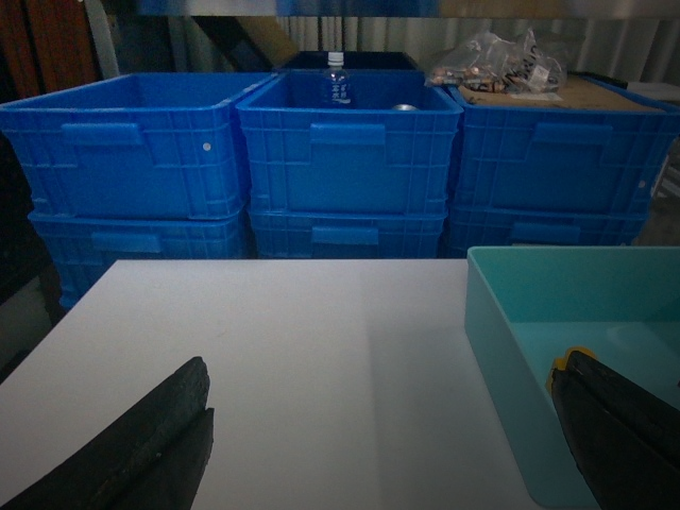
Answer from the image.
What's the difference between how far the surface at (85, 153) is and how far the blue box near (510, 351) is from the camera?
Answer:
approximately 9.3 inches
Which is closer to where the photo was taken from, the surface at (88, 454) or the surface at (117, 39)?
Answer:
the surface at (88, 454)
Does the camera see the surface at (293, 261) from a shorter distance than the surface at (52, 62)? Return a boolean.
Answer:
true
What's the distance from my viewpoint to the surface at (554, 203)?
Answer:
approximately 26.5 inches
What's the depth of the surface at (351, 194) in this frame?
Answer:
approximately 25.4 inches
